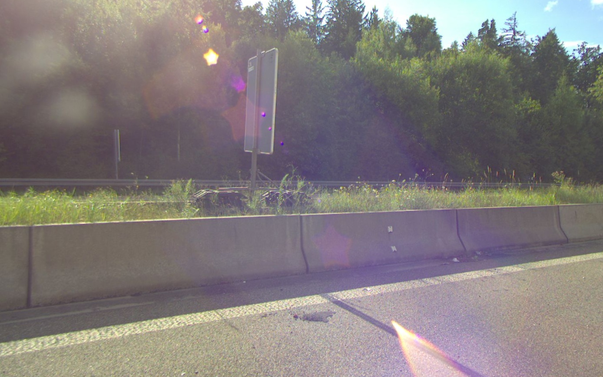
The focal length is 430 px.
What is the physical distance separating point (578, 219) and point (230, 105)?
2144 cm

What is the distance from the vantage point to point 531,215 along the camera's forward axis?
965 cm

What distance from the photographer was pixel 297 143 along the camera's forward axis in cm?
3077

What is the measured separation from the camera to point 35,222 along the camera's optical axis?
486 cm

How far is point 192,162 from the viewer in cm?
2752

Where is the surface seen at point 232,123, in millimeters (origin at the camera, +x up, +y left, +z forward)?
(4158, 4623, 28329)

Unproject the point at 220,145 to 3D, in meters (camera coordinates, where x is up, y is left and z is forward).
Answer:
(2.76, 5.37, 28.27)

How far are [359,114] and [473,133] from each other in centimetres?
1261

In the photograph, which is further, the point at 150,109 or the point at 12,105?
the point at 150,109

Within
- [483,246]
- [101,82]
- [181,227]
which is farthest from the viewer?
[101,82]

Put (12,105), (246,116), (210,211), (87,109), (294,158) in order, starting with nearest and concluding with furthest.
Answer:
(210,211) < (246,116) < (12,105) < (87,109) < (294,158)

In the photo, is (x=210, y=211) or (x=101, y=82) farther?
(x=101, y=82)

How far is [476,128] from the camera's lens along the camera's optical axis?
131 ft

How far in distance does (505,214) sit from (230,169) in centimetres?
2154

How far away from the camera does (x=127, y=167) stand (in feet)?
84.2

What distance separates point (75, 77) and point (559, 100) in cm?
5224

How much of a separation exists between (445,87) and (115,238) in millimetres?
39741

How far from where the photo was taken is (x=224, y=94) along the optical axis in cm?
2674

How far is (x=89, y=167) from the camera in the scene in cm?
2489

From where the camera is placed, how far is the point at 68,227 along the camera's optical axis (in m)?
5.02

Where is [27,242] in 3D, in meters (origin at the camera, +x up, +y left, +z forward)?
(-0.57, 3.04, 4.78)

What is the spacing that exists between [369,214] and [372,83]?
2970 cm

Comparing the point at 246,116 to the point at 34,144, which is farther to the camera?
the point at 34,144
